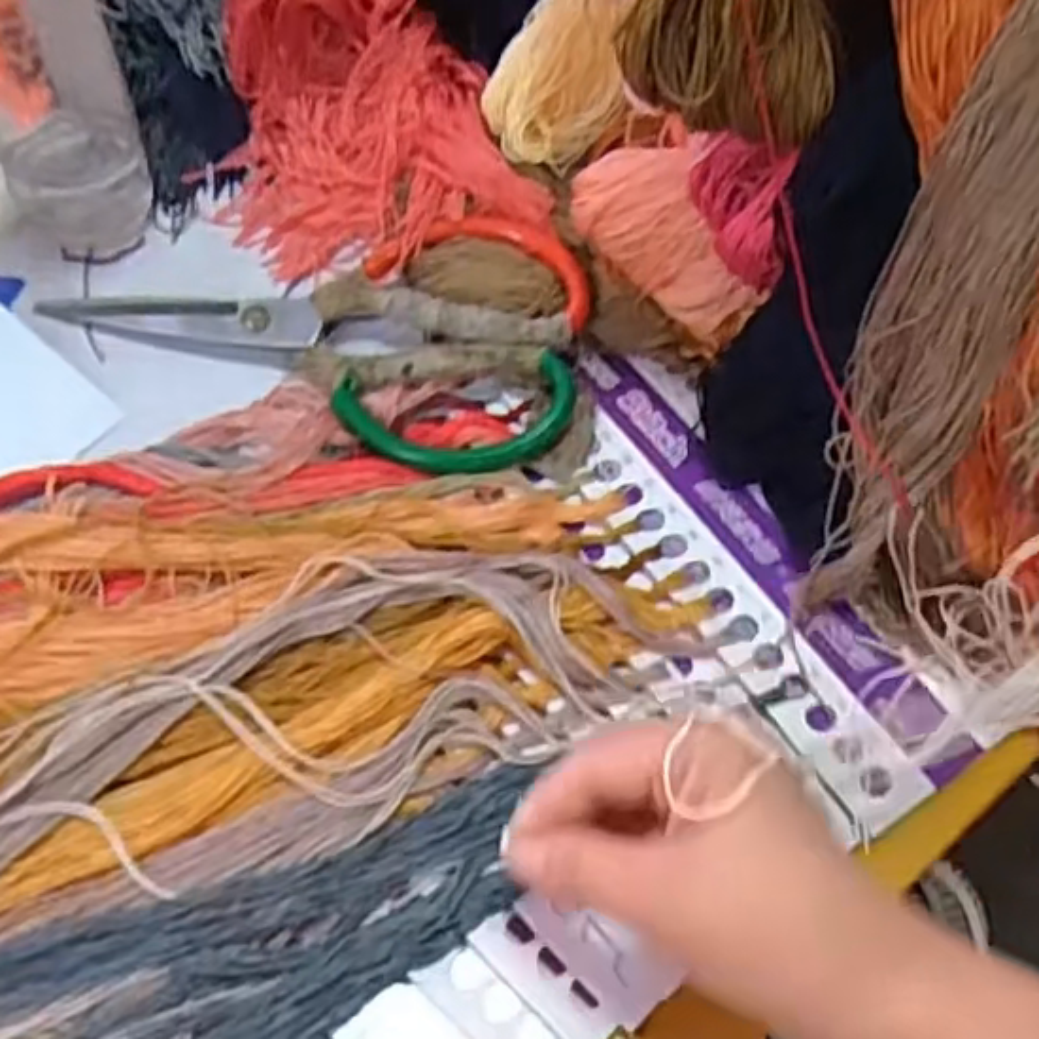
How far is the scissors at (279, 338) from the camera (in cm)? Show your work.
Edges: (38, 314), (534, 237)
True span across the view ~ 20.2 cm
Apparent span = sqrt((534 - 38)**2 + (314 - 237)**2) = 502 px
Focal length ~ 1090 px
Depth = focal length * true span / apparent span = 1090 * 20.2 / 502 = 43.9 cm
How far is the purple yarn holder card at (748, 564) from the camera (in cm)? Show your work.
Edges: (583, 361), (935, 790)
True span across the view ~ 20.4 cm
Apparent span = sqrt((935 - 583)**2 + (790 - 361)**2) = 555 px
Depth = focal length * true span / apparent span = 1090 * 20.4 / 555 = 40.1 cm
